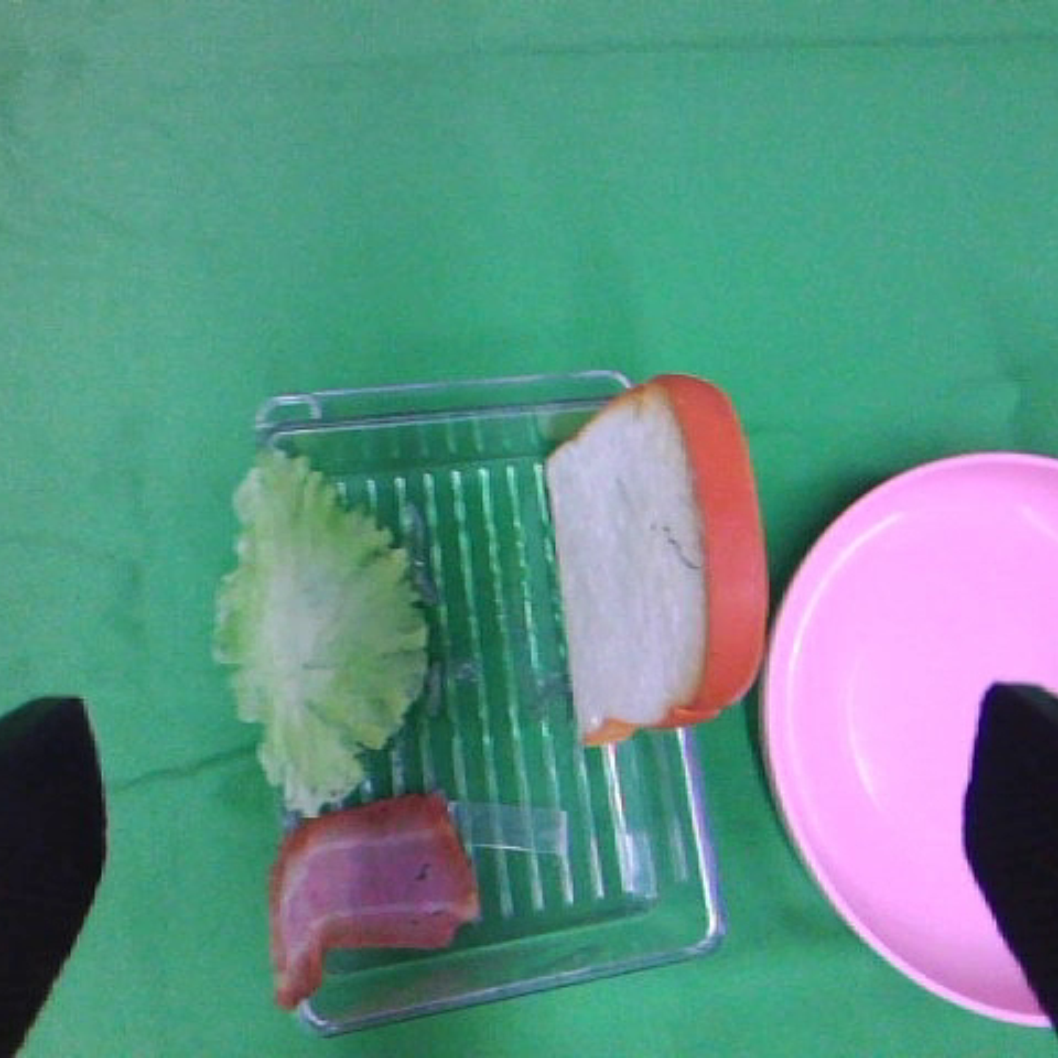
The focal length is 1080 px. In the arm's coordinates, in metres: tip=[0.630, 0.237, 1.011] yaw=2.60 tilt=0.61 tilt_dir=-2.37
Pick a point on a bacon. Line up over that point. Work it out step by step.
Bacon: at (373, 876)
Where the gripper would land: (377, 740)
Offset right in the picture ≈ 0.001 m
Offset up in the picture ≈ -0.044 m
Picture right, in the arm's axes = (cos(yaw), sin(yaw)) = (cos(2.60), sin(2.60)) = (-0.857, 0.516)
Picture up, in the arm's axes = (-sin(yaw), cos(yaw)) = (-0.516, -0.857)
Move = offset right · picture right + offset up · picture up = 0.001 · (-0.857, 0.516) + (-0.044) · (-0.516, -0.857) = (0.022, 0.038) m
Goal = tip + move = (0.630, 0.237) + (0.022, 0.038) = (0.652, 0.275) m
Distance to move = √(0.022² + 0.038²) = 0.044 m
Lined up to begin with (within 0.02 m)? 0.044 ≥ 0.02, so no
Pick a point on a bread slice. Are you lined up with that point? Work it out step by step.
Bread slice: at (653, 490)
Where the gripper would land: (377, 740)
Offset right in the picture ≈ 0.069 m
Offset up in the picture ≈ 0.071 m
Picture right, in the arm's axes = (cos(yaw), sin(yaw)) = (cos(2.60), sin(2.60)) = (-0.857, 0.516)
Picture up, in the arm's axes = (-sin(yaw), cos(yaw)) = (-0.516, -0.857)
Move = offset right · picture right + offset up · picture up = 0.069 · (-0.857, 0.516) + 0.071 · (-0.516, -0.857) = (-0.096, -0.025) m
Goal = tip + move = (0.630, 0.237) + (-0.096, -0.025) = (0.534, 0.212) m
Distance to move = √((-0.096)² + (-0.025)²) = 0.099 m
Lined up (within 0.02 m)? 0.099 ≥ 0.02, so no
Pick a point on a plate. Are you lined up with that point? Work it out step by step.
Plate: at (986, 567)
Where the gripper would land: (377, 740)
Offset right in the picture ≈ 0.240 m
Offset up in the picture ≈ 0.069 m
Picture right, in the arm's axes = (cos(yaw), sin(yaw)) = (cos(2.60), sin(2.60)) = (-0.857, 0.516)
Picture up, in the arm's axes = (-sin(yaw), cos(yaw)) = (-0.516, -0.857)
Move = offset right · picture right + offset up · picture up = 0.240 · (-0.857, 0.516) + 0.069 · (-0.516, -0.857) = (-0.241, 0.065) m
Goal = tip + move = (0.630, 0.237) + (-0.241, 0.065) = (0.389, 0.302) m
Distance to move = √((-0.241)² + 0.065²) = 0.250 m
Lined up (within 0.02 m)? 0.250 ≥ 0.02, so no
